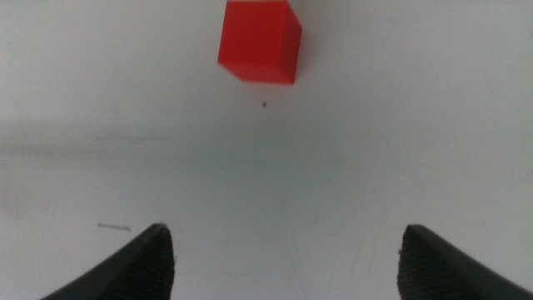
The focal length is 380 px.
The distance separating the red cube at (261, 29) from the fingertips is 8.3 inches.
